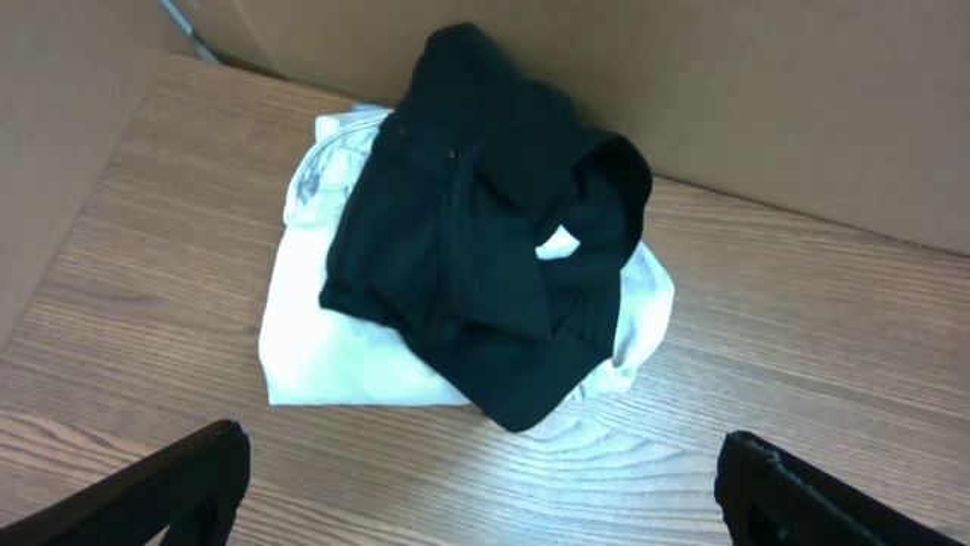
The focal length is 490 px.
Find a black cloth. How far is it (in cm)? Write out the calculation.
Pixel: (490, 169)
Endpoints: (373, 149), (618, 312)
Size in pixels = sqrt((618 - 373)^2 + (312 - 149)^2) = 294 px
Physical size: about 21.3 cm
Depth = focal length * physical size / size in pixels = 490 * 21.3 / 294 = 35.5 cm
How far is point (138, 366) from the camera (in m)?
0.436
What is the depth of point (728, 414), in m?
0.439
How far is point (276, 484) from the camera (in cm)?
41.1
